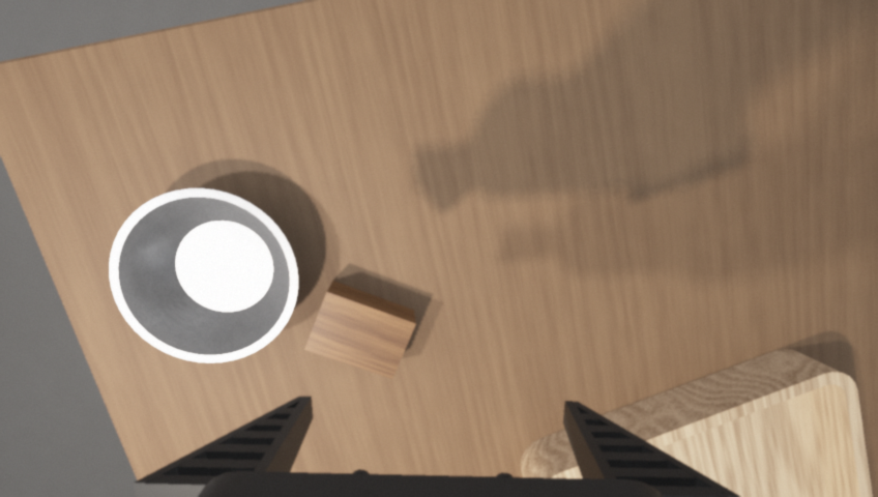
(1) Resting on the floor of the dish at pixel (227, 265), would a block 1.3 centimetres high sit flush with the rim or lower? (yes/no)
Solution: yes
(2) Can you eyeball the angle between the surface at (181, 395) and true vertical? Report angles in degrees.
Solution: 90
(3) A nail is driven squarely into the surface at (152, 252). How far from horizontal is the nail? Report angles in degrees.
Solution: 35
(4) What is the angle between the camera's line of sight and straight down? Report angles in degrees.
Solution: 12
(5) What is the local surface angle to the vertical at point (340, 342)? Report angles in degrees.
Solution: 90
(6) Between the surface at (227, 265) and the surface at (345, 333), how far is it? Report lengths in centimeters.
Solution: 8.4
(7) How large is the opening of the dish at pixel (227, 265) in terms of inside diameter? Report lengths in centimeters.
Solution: 9.0
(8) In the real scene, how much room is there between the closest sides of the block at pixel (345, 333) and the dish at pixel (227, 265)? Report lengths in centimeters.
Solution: 1.5
